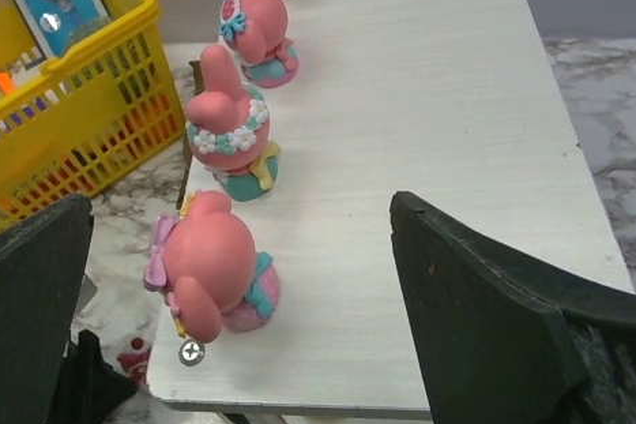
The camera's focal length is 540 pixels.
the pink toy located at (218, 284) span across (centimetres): 3.9
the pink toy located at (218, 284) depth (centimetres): 19.8
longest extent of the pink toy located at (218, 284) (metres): 0.061
